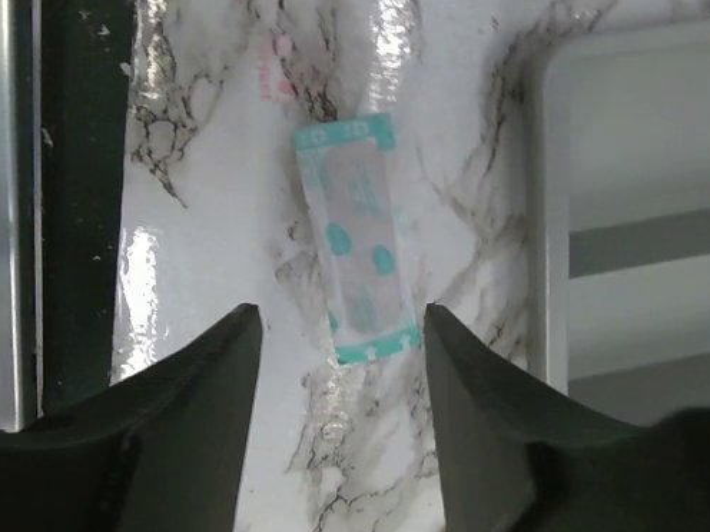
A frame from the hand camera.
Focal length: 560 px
Q: For this image, determine the depth of the point at (503, 239). In cm, please.
A: 20.3
Q: Next, the distance between the point at (431, 123) and the point at (148, 296). In cm, please.
A: 11.4
Q: I want to know how far the point at (252, 506) is from the camera. In cm, please.
A: 23.9
Q: Quick one: depth of the point at (39, 193), in cm?
A: 19.0
Q: Tell me the distance from the viewpoint to the point at (148, 296). In cm, please.
A: 19.7
Q: Find the distance between the point at (298, 127) and the camera. In cm, please.
A: 18.0
Q: What distance separates the point at (39, 193) from the point at (139, 117), in cm?
A: 4.8
